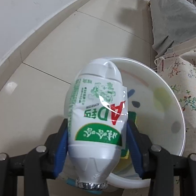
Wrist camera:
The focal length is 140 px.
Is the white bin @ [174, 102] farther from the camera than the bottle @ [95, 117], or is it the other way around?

The white bin, it's more distant.

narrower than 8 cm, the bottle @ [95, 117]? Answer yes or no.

Yes.

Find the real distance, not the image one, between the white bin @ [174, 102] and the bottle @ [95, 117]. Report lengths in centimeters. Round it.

About 17 cm, straight-line.

